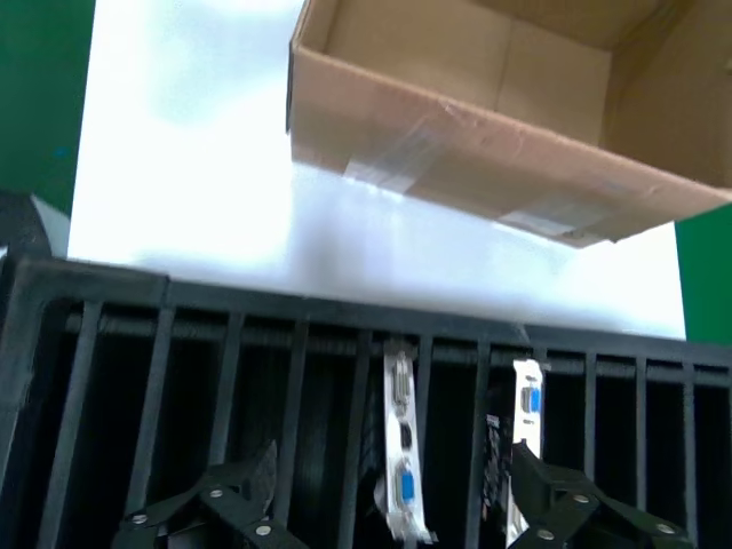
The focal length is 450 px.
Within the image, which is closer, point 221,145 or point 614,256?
point 221,145

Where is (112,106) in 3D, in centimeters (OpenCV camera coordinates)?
(-22.6, -15.1, 39.2)

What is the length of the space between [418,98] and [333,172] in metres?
0.16

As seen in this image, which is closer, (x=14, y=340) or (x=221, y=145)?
(x=14, y=340)

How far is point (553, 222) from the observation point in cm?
41.0

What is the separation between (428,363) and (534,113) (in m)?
0.32

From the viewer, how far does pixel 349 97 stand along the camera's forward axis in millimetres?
296

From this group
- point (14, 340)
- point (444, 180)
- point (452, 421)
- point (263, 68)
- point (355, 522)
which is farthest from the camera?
point (263, 68)

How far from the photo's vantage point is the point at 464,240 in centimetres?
43.7

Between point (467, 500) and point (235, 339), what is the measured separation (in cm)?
17.2

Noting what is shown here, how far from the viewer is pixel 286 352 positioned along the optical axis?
271 mm

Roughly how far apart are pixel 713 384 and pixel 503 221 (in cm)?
21.2

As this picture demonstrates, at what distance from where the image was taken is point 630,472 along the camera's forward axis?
0.30 m

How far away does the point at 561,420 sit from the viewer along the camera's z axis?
0.31m

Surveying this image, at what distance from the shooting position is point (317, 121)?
335 millimetres

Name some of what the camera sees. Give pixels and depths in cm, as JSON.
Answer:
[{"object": "box", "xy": [492, 127], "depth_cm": 28.5}]

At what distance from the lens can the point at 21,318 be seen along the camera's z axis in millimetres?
222

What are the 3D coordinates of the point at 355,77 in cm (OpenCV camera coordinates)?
(-0.8, -12.3, 27.4)
